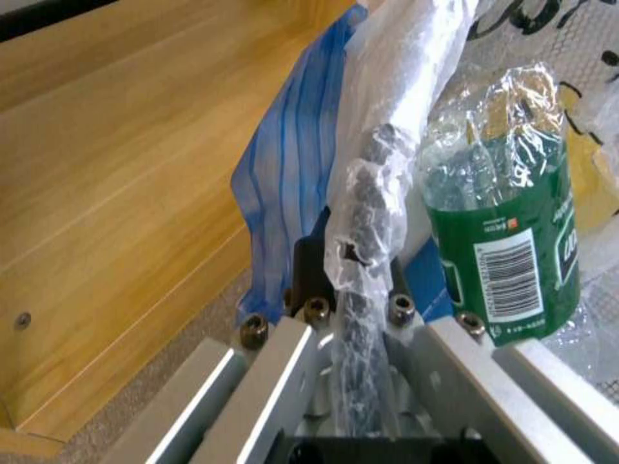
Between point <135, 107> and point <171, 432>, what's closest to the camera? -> point <171, 432>
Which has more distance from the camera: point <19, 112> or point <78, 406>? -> point <19, 112>
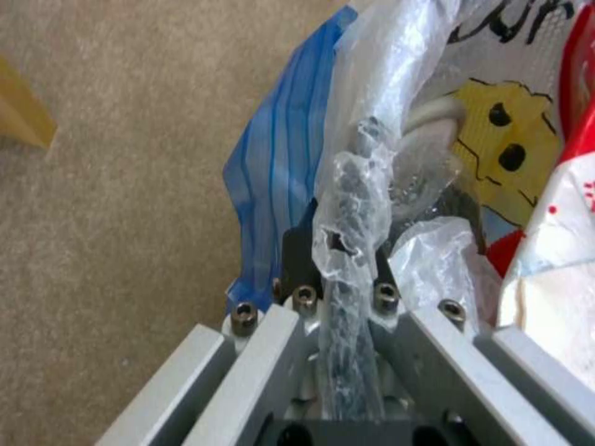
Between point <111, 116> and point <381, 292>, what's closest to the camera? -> point <381, 292>
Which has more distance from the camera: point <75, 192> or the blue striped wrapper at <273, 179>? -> point <75, 192>
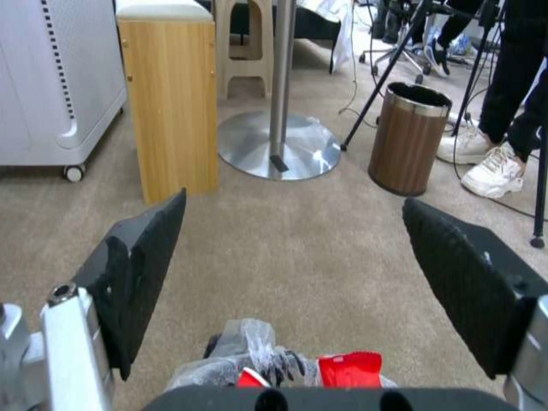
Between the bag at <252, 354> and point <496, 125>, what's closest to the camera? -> bag at <252, 354>
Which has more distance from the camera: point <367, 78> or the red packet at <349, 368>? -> point <367, 78>
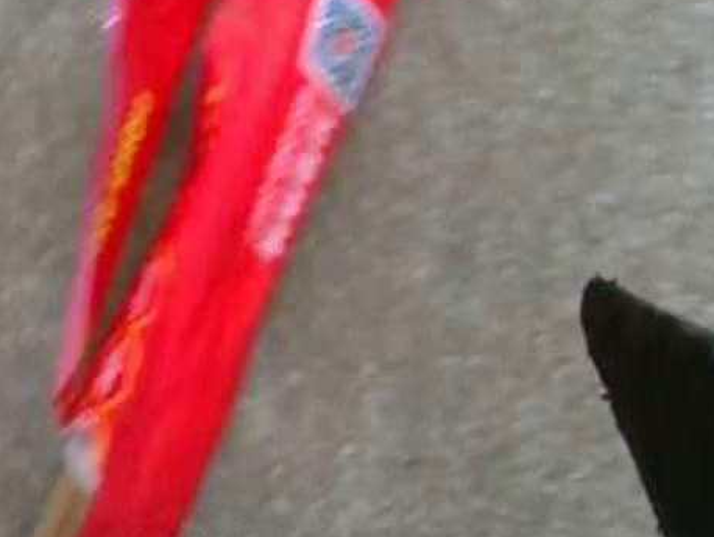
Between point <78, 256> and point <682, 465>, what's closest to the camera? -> point <682, 465>
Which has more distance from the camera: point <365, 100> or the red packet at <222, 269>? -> point <365, 100>
